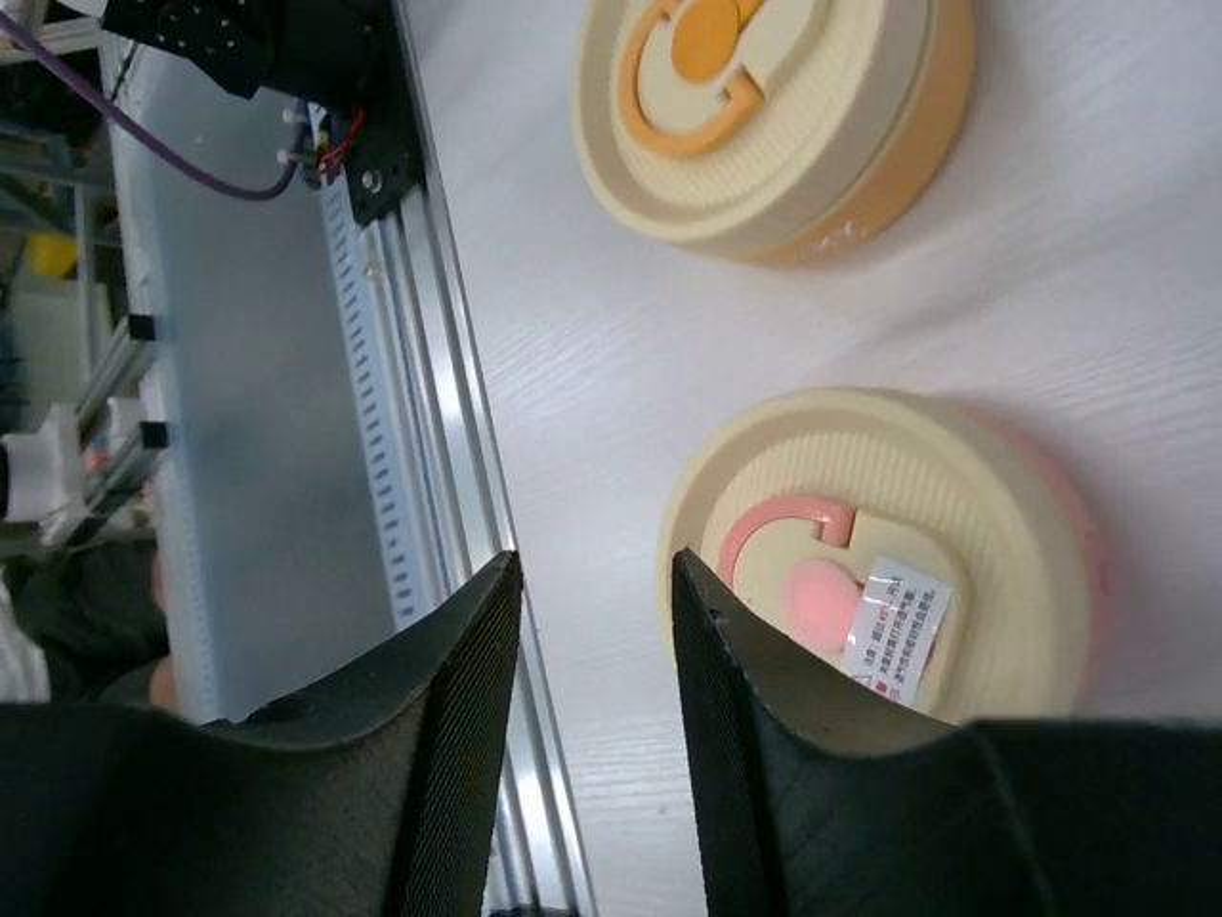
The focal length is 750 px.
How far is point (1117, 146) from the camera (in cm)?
20.1
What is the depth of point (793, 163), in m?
0.197
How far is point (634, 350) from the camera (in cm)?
32.7
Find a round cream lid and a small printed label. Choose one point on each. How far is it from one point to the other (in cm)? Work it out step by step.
Round cream lid: pixel (728, 115), depth ~ 21.1 cm
Small printed label: pixel (902, 610), depth ~ 18.2 cm
Gap across the image ~ 14.0 cm
Depth gap = 21.1 - 18.2 = 2.9 cm
Total distance = sqrt(gap across the image**2 + depth gap**2) = sqrt(14.0**2 + 2.9**2) = 14.3 cm
